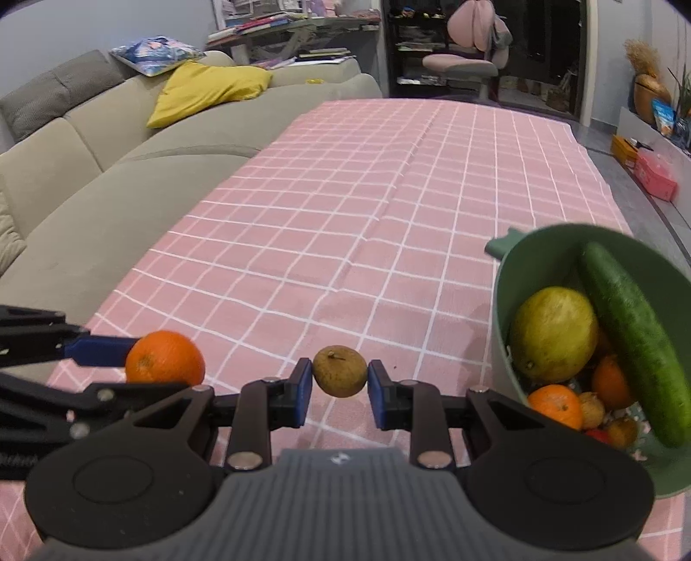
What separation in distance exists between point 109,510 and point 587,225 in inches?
10.92

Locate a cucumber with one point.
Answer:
[633,341]

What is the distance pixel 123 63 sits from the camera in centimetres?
89.2

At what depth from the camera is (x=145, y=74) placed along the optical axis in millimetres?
905

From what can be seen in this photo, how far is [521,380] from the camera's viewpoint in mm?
192

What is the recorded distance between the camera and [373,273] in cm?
29.7

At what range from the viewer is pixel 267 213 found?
40.0cm

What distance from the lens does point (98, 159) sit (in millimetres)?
821

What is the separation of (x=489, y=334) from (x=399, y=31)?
8.802 feet

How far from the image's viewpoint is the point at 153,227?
0.446 meters

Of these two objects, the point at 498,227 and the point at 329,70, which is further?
the point at 329,70

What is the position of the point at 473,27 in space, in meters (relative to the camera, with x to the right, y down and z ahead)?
(0.838, -1.672, 1.410)

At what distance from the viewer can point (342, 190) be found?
1.360ft

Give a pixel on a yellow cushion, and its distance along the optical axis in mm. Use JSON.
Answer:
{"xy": [207, 89], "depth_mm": 967}

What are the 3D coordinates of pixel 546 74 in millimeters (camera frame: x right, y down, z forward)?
(2331, -2469, 2485)

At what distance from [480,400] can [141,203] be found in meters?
0.620

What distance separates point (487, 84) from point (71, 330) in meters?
2.370

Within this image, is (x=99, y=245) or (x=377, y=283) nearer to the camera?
(x=377, y=283)

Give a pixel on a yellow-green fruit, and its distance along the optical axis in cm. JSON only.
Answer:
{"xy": [555, 333], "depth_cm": 16.3}

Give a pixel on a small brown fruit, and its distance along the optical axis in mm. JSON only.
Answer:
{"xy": [340, 376], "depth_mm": 127}

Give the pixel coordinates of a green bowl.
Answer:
(503, 302)

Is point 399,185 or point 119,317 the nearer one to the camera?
point 119,317

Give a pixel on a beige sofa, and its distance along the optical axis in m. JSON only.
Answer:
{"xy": [108, 173], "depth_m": 0.721}
